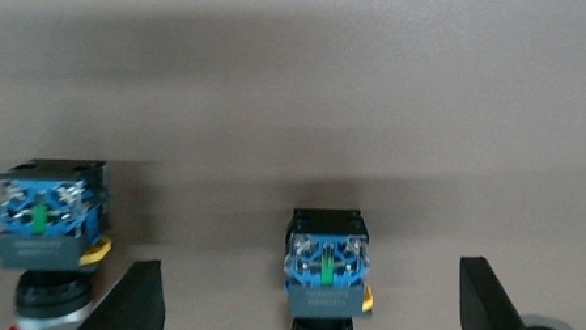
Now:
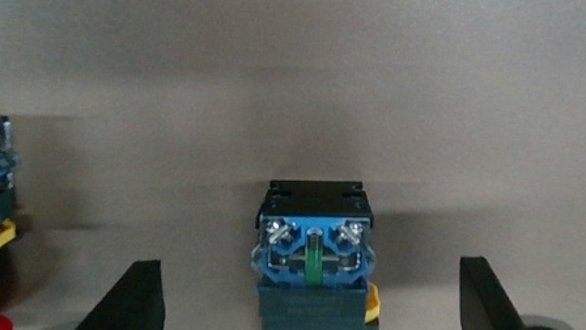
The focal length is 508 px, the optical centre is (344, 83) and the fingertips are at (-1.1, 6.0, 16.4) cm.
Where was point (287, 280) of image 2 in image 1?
[308, 280]
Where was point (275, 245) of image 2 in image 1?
[300, 255]
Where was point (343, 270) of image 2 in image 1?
[347, 273]
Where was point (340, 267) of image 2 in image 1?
[345, 270]
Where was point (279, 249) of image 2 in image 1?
[303, 258]
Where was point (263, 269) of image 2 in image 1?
[292, 272]
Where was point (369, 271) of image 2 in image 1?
[365, 274]
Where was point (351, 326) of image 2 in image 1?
[352, 313]
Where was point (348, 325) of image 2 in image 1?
[350, 312]
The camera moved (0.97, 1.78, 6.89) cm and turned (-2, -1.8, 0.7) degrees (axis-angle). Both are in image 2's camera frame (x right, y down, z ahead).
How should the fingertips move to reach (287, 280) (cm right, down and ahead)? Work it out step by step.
Match in image 1: (308, 280)
Lens distortion: small
With the camera's turn undone = (308, 280) rotated by (2, 1.8, -0.7) degrees = (327, 260)
Parallax in x = 327 - 287 = 40 px
Pixels from centre = 327 - 344 = -17 px
Depth = (focal length × move right - pixels from centre × move ahead) / parallax = (508 × 0.97 - (-17) × 6.89) / 40 = (492.76 - (-117.13)) / 40 = 609.89 / 40 = 15.2 cm
Right of the camera = (x - centre x) × depth / focal length = (287 - 344) × 15.2 / 508 = -1.7 cm
Down from the camera = (y - centre y) × depth / focal length = (280 - 83) × 15.2 / 508 = 5.9 cm
From the fingertips = (right, down, depth) - fingertips = (-1.7, 5.9, 15.2) - (-1.1, 6.0, 16.4) = (-0.6, -0.1, -1.2) cm
Would the fingertips close on that exact spot? yes
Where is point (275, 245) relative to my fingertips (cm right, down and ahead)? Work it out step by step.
Match in image 1: (300, 255)
Lens distortion: small
With the camera's turn undone = (300, 255) rotated by (2, 1.8, -0.7) degrees = (318, 236)
Parallax in x = 318 - 275 = 43 px
Pixels from centre = 318 - 344 = -26 px
Depth = (focal length × move right - pixels from centre × move ahead) / parallax = (508 × 0.97 - (-26) × 6.89) / 43 = (492.76 - (-179.14)) / 43 = 671.9 / 43 = 15.6 cm
Right of the camera = (x - centre x) × depth / focal length = (275 - 344) × 15.6 / 508 = -2.1 cm
Down from the camera = (y - centre y) × depth / focal length = (245 - 83) × 15.6 / 508 = 5.0 cm
From the fingertips = (right, down, depth) - fingertips = (-2.1, 5.0, 15.6) - (-1.1, 6.0, 16.4) = (-1.0, -1.0, -0.8) cm
Would the fingertips close on that exact spot? maybe
